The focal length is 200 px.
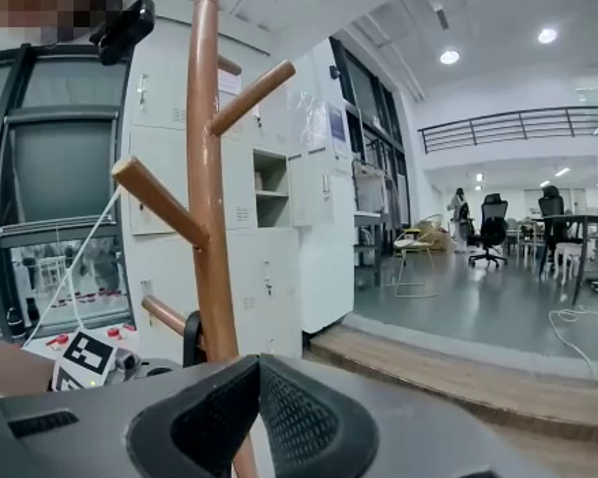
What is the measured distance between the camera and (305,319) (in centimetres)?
128.3

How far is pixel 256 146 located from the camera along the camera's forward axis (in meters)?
1.04

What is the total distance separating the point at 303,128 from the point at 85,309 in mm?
2193

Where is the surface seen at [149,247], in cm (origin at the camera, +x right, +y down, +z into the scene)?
(-56.7, 2.5, 65.3)

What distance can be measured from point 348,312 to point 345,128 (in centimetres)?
226.3

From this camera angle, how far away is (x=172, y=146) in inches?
28.38

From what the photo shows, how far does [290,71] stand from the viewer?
15.9cm

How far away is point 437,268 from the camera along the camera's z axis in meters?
2.93

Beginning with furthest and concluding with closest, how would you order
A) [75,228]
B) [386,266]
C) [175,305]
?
[386,266], [75,228], [175,305]

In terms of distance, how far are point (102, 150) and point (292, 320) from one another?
1811 mm

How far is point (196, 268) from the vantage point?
0.556ft

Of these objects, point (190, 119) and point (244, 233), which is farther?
point (244, 233)

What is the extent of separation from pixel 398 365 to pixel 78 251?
7.118ft

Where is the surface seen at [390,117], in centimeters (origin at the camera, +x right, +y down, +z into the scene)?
(252.6, -322.4, 507.5)

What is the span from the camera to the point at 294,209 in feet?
3.98

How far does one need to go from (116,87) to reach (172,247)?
1.66m

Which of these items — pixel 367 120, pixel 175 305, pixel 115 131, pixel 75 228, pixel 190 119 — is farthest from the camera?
pixel 367 120

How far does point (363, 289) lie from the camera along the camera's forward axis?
213.6cm

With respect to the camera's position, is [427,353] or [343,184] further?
[343,184]

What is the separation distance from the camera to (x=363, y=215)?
1.90 metres

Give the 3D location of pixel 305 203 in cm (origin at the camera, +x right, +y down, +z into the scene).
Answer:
(4.0, -19.9, 116.4)

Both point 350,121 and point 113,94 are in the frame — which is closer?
point 113,94

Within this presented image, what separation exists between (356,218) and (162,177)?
152.9 centimetres
